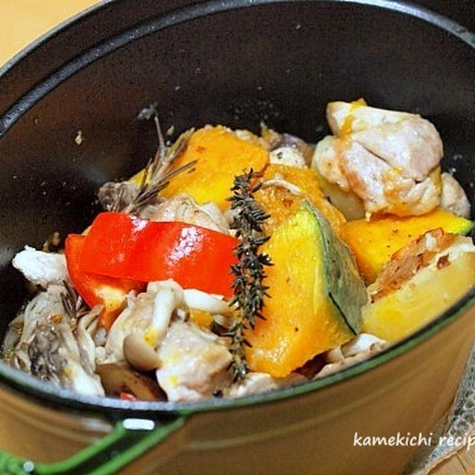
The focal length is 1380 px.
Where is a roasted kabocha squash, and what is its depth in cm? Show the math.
Location: (305, 295)
Edge pixels: (284, 375), (324, 218)
Span in pixels = sqrt((324 - 284)^2 + (375 - 218)^2) = 162 px
True span: about 5.9 cm
Distance from the camera = focal length * true span / span in pixels = 1380 * 5.9 / 162 = 50.3 cm
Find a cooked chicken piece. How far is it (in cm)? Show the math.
Location: (382, 159)
Edge pixels: (329, 123), (440, 191)
Span in pixels = sqrt((440 - 329)^2 + (191 - 123)^2) = 130 px
True span: about 5.6 cm
Distance from the camera = focal length * true span / span in pixels = 1380 * 5.6 / 130 = 59.4 cm
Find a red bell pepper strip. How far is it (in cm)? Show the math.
Location: (159, 252)
Edge pixels: (85, 240), (234, 263)
Span in pixels = sqrt((234 - 85)^2 + (263 - 240)^2) = 151 px
True span: about 5.8 cm
Distance from the camera = focal length * true span / span in pixels = 1380 * 5.8 / 151 = 53.0 cm
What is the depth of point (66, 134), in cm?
59.2
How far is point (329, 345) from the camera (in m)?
0.502
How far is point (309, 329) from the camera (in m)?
0.492
